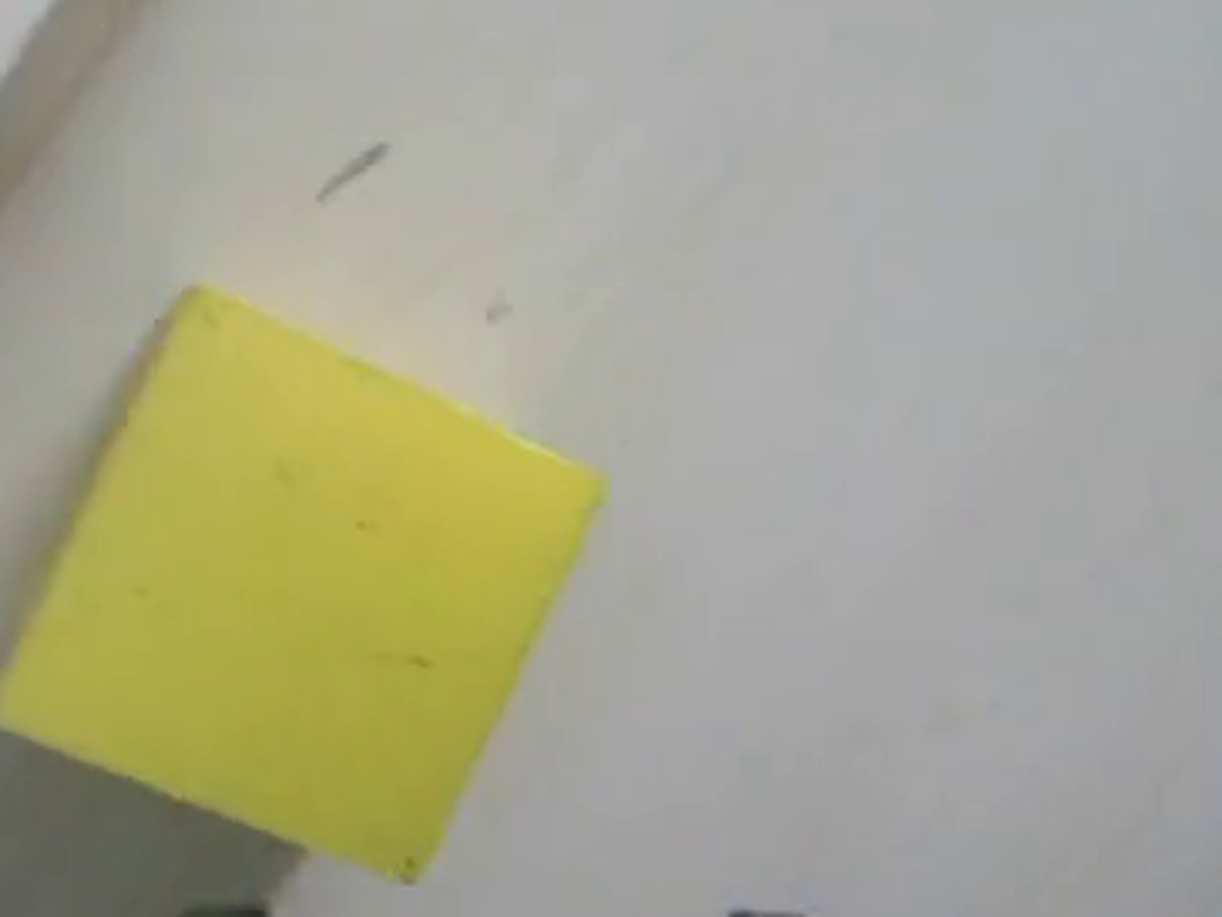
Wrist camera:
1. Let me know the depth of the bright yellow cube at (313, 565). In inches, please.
8.2
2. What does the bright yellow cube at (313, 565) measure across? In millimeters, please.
59
